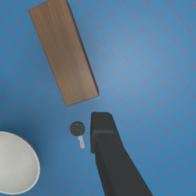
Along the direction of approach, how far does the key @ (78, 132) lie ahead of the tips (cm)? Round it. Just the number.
10
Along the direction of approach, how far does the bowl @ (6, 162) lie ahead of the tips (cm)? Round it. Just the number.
9
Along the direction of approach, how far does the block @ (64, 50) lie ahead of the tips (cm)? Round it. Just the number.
11
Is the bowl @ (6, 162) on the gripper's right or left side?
left
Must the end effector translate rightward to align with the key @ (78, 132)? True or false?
True.
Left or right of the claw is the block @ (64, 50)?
right
